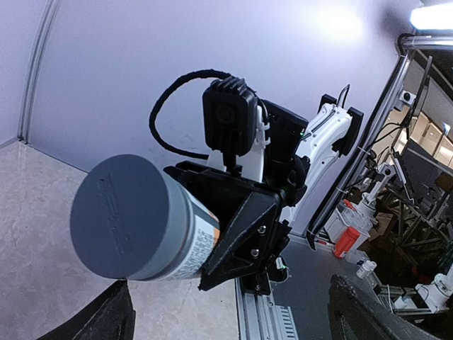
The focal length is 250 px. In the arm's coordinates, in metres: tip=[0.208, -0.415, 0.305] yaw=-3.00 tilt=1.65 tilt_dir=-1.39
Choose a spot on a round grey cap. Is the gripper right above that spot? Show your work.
Round grey cap: at (120, 205)
Spot straight below the gripper: below the picture
Offset right in the picture ≈ -0.052 m
Offset up in the picture ≈ 0.007 m
Picture right, in the arm's axes = (cos(yaw), sin(yaw)) = (cos(-3.00), sin(-3.00)) = (-0.990, -0.141)
Picture up, in the arm's axes = (-sin(yaw), cos(yaw)) = (0.141, -0.990)
Move = offset right · picture right + offset up · picture up = -0.052 · (-0.990, -0.141) + 0.007 · (0.141, -0.990) = (0.052, 0.000) m
New position = tip + move = (0.208, -0.415) + (0.052, 0.000) = (0.260, -0.415) m
Distance to move = √(0.052² + 0.000²) = 0.052 m
Lined up (within 0.02 m)? 0.052 ≥ 0.02, so no
